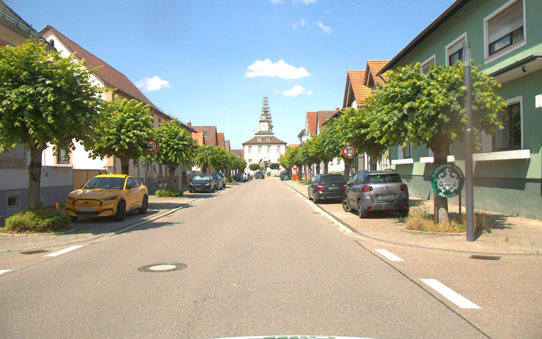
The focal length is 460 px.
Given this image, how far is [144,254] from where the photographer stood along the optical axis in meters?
8.89

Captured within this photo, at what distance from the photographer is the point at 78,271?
24.5 feet

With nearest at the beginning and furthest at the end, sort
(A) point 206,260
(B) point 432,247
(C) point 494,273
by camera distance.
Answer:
(C) point 494,273
(A) point 206,260
(B) point 432,247

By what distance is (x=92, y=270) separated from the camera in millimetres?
7360

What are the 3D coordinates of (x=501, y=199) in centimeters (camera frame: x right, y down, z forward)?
(770, 107, 1550)

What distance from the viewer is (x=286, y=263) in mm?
7602

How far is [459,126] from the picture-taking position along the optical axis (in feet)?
37.1

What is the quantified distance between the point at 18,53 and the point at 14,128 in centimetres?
184

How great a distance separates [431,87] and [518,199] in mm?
5691

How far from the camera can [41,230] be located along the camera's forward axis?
1272cm

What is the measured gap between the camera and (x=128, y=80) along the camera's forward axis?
45.0 m

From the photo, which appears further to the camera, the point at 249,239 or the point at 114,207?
the point at 114,207

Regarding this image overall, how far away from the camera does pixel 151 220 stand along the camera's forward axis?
16.8 metres

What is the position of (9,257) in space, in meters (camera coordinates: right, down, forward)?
(-5.46, 1.78, 9.37)

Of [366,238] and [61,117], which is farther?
[61,117]

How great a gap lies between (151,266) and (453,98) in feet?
25.8

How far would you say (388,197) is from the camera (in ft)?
51.7

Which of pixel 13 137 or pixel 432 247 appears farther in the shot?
pixel 13 137

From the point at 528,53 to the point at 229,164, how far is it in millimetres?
57117

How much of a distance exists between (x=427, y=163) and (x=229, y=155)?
52.8 metres

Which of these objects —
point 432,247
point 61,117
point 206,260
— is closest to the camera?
point 206,260

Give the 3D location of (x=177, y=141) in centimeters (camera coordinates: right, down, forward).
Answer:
(-633, -156, 2949)

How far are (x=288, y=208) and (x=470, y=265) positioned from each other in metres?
13.4
